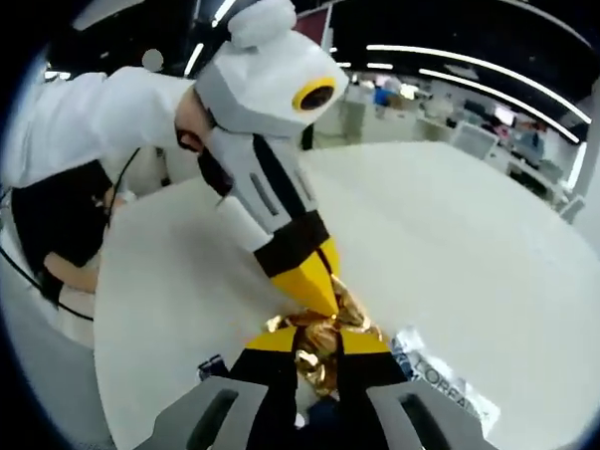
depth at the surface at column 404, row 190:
31 centimeters
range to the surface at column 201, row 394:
5 centimeters
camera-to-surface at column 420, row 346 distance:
11 centimeters
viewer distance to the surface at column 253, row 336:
13 centimeters
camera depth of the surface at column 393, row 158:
44 centimeters
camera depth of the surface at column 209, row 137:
10 centimeters
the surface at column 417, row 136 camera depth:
208 centimeters
